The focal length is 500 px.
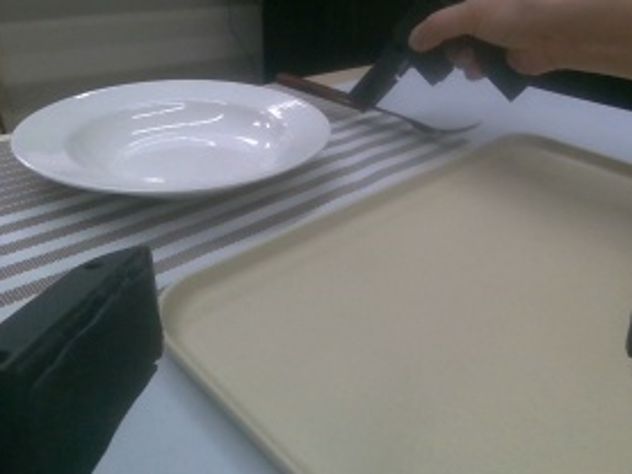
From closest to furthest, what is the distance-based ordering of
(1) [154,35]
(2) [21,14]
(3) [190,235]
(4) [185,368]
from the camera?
(4) [185,368]
(3) [190,235]
(2) [21,14]
(1) [154,35]

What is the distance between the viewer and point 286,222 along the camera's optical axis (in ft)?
1.023

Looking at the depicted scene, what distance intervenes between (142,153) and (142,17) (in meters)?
1.337

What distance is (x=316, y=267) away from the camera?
26.7 centimetres

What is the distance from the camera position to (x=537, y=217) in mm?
326

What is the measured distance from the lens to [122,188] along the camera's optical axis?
0.276 m

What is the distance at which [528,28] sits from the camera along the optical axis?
1.120 ft

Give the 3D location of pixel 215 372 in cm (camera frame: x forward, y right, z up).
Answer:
(20.4, -4.1, -5.5)

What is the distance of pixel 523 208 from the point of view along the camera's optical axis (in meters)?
0.336

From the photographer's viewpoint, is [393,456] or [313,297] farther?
[313,297]

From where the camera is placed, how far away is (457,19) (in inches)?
14.21

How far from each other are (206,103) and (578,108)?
0.423m

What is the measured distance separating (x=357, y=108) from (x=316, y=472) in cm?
35.4

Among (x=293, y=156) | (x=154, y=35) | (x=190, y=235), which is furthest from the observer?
(x=154, y=35)

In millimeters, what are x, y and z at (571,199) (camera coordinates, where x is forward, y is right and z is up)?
(351, 187, 28)

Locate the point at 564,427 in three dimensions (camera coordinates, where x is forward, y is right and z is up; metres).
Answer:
(0.186, 0.096, -0.074)

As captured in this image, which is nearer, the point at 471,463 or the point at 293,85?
the point at 471,463

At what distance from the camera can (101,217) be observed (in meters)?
0.307

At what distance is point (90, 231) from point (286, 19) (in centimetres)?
128.0

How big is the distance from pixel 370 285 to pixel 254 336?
6.8 centimetres

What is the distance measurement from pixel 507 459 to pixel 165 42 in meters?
1.665

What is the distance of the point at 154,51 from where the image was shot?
1.567 meters

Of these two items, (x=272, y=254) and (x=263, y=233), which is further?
(x=263, y=233)
